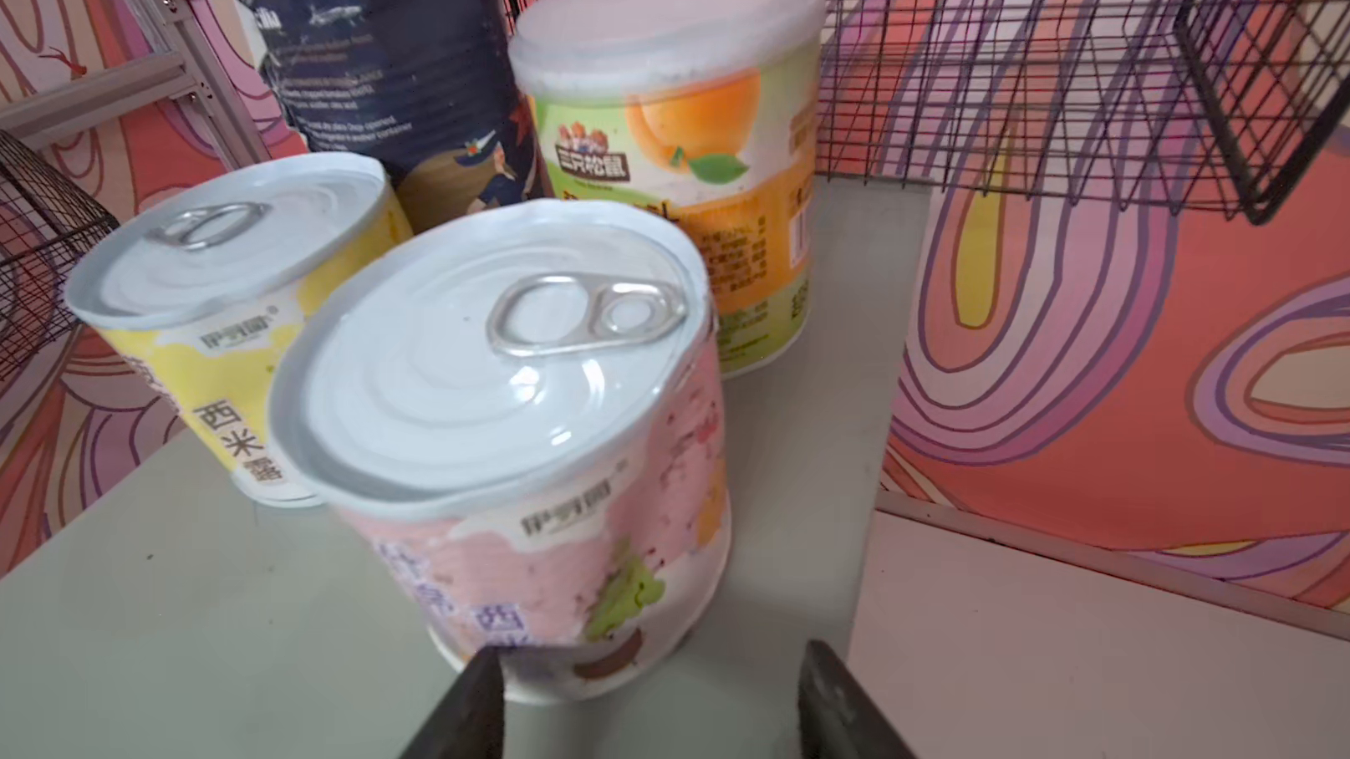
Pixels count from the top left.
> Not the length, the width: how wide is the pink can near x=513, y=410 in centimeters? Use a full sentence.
The real-world width of the pink can near x=513, y=410 is close to 6.1 centimeters.
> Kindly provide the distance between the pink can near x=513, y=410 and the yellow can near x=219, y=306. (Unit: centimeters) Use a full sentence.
The 3D distance between the pink can near x=513, y=410 and the yellow can near x=219, y=306 comes to 8.1 centimeters.
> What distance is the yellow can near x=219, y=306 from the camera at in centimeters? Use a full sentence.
The image puts the yellow can near x=219, y=306 at a depth of 11.9 centimeters.
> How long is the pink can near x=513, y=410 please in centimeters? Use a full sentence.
From one end to the other, the pink can near x=513, y=410 is roughly 9.4 centimeters.
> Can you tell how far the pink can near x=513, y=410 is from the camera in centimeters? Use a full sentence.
The distance between the lens and the pink can near x=513, y=410 is 8.3 centimeters.
